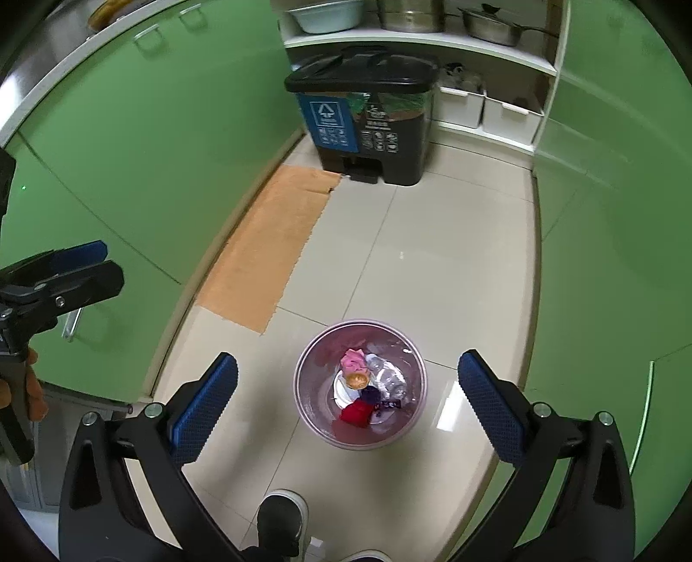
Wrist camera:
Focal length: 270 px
* **pixel <304, 160>-pixel <376, 67> closer to camera:** pixel <376, 67>
* **pixel <320, 342> to pixel <529, 386> dist (cm):** 44.6
* **pixel <320, 342> depth (from camera) (cm):** 42.9
